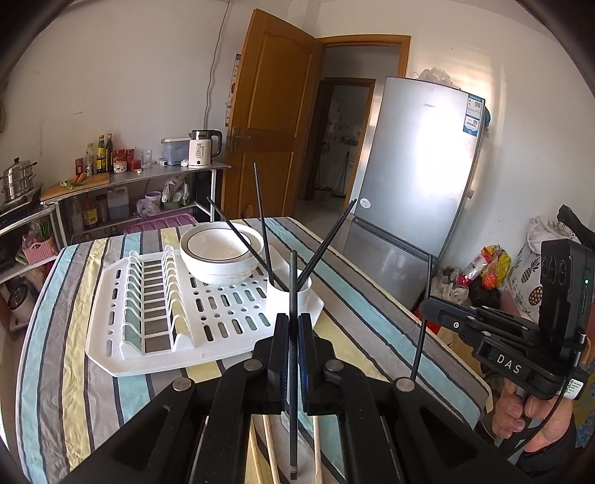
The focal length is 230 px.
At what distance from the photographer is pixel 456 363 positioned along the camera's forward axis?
309 millimetres

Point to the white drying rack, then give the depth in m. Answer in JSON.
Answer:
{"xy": [208, 320], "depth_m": 0.327}

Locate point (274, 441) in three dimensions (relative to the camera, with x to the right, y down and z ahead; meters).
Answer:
(-0.023, 0.201, 0.194)

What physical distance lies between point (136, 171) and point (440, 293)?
190.9cm

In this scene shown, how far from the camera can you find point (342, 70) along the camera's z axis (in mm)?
2303

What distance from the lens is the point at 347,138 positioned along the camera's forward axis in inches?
134.60

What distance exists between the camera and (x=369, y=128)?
2.470 metres

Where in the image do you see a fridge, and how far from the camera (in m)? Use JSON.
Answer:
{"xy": [420, 168], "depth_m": 0.819}

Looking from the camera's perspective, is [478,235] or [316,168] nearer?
[478,235]

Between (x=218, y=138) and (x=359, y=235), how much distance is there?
105.2 centimetres

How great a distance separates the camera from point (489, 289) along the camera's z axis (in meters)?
0.926

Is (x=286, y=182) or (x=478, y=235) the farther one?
(x=286, y=182)

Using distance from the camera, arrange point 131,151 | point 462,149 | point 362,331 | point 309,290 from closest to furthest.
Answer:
point 309,290
point 362,331
point 462,149
point 131,151

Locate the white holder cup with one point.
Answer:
[302,298]

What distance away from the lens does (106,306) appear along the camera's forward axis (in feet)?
0.943

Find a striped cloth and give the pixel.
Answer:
(74, 335)

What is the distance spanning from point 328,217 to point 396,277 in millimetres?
2058

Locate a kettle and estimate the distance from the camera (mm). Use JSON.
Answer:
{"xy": [203, 149], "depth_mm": 1185}

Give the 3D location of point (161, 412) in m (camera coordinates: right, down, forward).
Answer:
(-0.042, 0.048, 0.051)

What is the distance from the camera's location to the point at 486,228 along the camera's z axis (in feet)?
3.416

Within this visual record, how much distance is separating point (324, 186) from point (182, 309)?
3855 mm

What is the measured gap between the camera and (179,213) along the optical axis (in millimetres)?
1565
